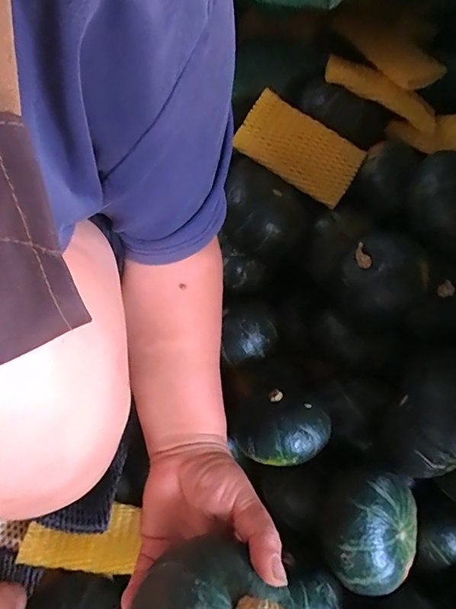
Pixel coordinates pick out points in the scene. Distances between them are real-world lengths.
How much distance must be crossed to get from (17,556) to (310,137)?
1.721ft

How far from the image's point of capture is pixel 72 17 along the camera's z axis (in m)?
0.131

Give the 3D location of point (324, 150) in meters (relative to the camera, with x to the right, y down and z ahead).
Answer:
(0.110, -0.174, 0.494)

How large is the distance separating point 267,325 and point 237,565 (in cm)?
27.4

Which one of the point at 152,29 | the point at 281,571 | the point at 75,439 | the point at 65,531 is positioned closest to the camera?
the point at 152,29

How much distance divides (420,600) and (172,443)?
0.904ft

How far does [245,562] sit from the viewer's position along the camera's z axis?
258mm

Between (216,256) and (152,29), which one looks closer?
(152,29)

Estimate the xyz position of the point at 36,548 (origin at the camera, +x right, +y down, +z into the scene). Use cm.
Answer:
(-18.3, 23.3, 41.7)

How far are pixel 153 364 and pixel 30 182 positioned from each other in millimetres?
207

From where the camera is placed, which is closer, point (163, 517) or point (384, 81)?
point (163, 517)

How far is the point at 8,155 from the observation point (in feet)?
0.410

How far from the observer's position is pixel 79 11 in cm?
13.1

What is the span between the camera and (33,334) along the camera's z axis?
14.9cm

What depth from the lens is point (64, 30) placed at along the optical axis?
134 millimetres

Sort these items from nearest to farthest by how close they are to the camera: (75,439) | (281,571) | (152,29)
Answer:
1. (152,29)
2. (75,439)
3. (281,571)

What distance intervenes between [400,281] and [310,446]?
179 mm

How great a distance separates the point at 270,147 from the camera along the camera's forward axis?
502 millimetres

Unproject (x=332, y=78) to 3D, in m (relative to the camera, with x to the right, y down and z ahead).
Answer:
(0.116, -0.250, 0.483)

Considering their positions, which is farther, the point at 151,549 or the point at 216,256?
the point at 216,256

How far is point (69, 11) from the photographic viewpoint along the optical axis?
0.130 m

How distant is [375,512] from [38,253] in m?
0.343

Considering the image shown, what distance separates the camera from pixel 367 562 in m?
0.351
